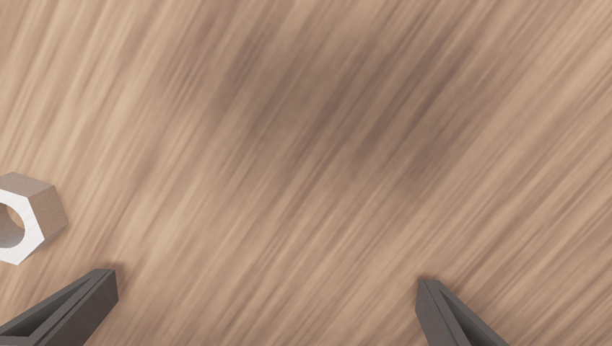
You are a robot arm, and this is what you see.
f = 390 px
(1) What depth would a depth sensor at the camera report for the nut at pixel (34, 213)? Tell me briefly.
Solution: 9.4 centimeters, roughly.
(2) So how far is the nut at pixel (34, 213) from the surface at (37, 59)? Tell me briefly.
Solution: About 3.7 centimeters apart.
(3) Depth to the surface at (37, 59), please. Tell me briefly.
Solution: Looks like 9.3 centimeters.
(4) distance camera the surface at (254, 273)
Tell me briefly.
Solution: Roughly 10.8 centimeters from the viewpoint.
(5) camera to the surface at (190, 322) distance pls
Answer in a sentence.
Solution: The camera is 11.3 centimeters from the surface at (190, 322).
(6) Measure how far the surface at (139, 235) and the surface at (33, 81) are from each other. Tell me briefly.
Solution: approx 4.6 centimeters
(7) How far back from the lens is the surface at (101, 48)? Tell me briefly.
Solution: 9.2 centimeters, roughly.
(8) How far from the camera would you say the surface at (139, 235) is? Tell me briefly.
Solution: Looks like 10.5 centimeters.
